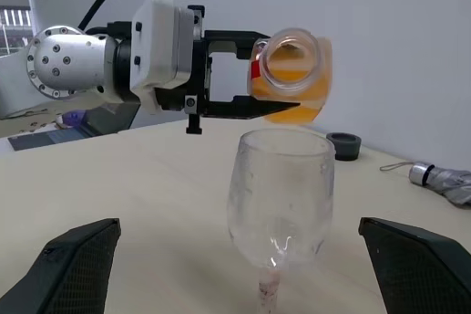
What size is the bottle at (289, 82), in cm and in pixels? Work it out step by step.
Actual size ≈ 7.2 cm
Endpoints: (289, 28), (289, 123)
Size in pixels = 123 - 28 = 95 px
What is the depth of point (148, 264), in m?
0.389
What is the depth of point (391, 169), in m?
0.645
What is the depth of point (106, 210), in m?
0.492
